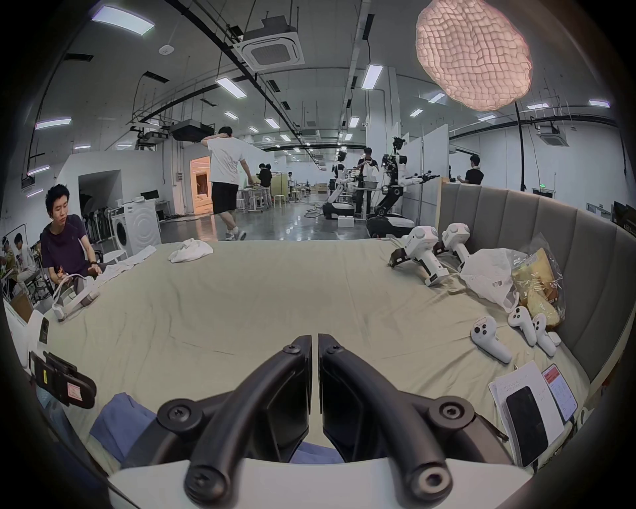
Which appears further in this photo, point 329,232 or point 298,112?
point 298,112

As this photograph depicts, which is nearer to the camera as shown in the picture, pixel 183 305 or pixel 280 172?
pixel 183 305

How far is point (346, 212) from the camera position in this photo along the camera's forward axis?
12.843 ft

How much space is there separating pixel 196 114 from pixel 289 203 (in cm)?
518.4

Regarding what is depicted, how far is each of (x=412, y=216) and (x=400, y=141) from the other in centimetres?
172.0

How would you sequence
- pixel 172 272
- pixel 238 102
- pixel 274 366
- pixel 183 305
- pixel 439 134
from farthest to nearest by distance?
pixel 238 102, pixel 439 134, pixel 172 272, pixel 183 305, pixel 274 366

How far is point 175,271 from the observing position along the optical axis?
25.87 inches

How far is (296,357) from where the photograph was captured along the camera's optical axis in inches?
2.93

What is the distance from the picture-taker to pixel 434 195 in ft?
8.238

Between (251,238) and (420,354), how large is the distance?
3.119 meters

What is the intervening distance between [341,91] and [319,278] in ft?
23.707

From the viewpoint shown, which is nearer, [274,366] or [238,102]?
[274,366]

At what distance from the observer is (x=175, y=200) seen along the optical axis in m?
5.705

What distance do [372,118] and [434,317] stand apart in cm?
639.2

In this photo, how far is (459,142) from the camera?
5757mm

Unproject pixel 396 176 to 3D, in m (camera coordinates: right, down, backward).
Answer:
(1.077, -1.089, -2.318)

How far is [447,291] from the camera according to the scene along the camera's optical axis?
1.605 feet

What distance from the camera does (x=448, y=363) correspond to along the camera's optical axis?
27.2cm

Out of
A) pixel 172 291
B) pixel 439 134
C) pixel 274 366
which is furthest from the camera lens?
pixel 439 134

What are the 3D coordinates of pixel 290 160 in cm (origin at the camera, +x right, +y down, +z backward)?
(-105.9, -362.2, -658.0)

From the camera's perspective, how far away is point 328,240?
1.022 m

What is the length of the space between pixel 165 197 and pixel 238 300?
7.889 meters

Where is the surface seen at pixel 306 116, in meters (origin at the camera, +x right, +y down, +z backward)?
(-0.486, -5.534, -6.236)
